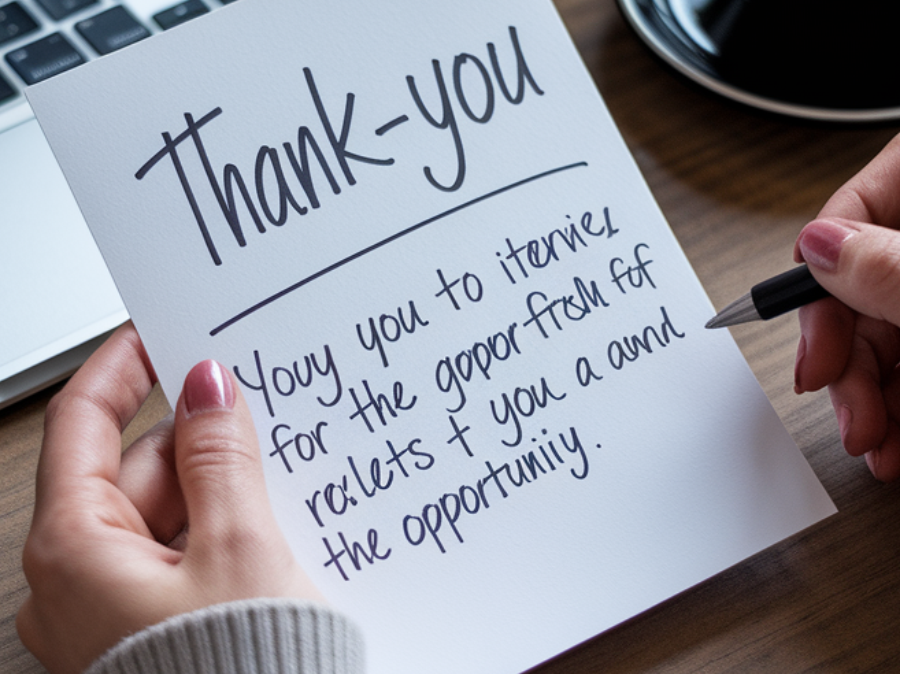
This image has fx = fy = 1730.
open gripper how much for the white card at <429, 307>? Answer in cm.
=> about 10.8 cm
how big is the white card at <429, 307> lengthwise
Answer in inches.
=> about 6.9 in
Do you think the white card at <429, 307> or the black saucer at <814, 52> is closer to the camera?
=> the white card
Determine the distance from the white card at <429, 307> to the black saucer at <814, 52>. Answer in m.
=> about 0.159 m
